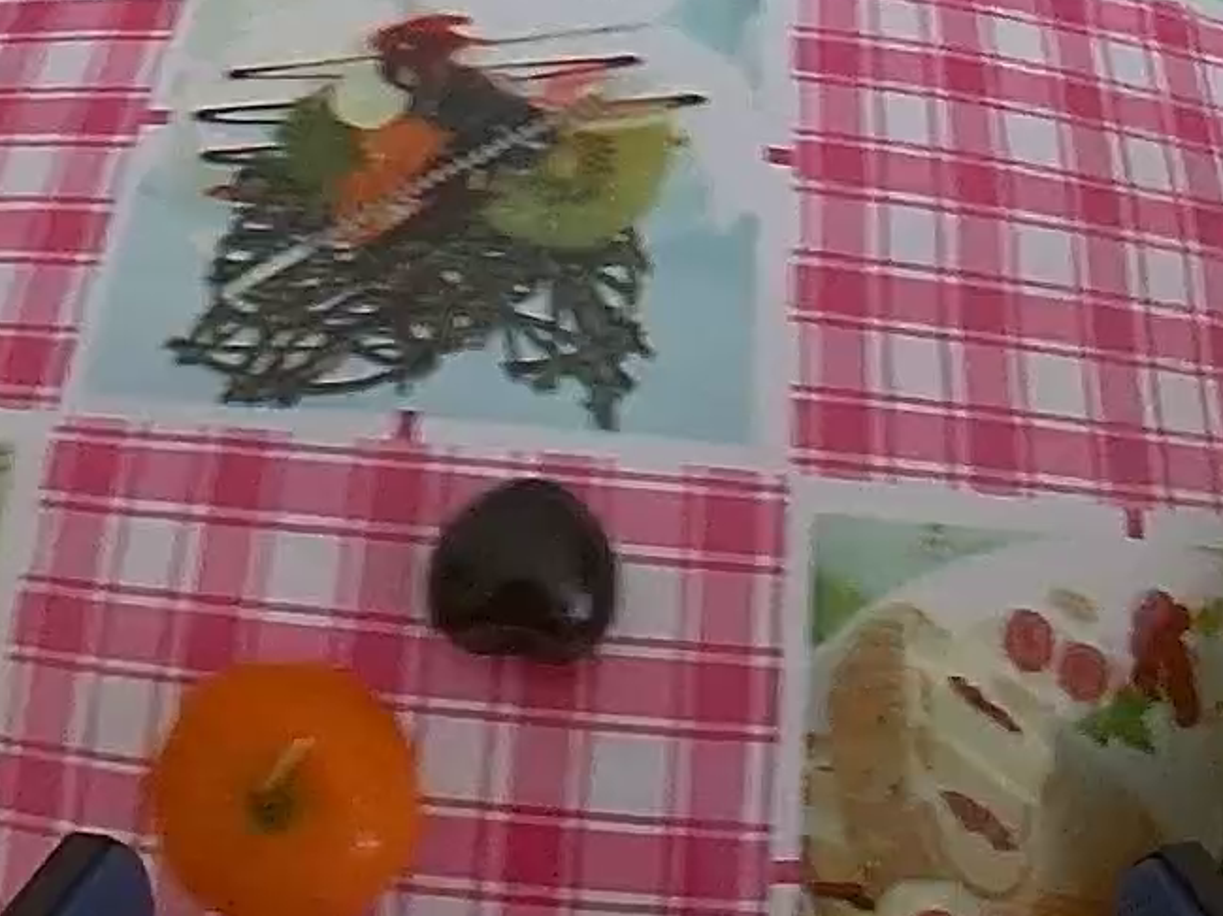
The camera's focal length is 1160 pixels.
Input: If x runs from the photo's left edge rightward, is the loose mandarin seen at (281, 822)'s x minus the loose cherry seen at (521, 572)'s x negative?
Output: yes
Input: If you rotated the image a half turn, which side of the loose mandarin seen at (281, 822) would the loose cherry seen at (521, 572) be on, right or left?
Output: left
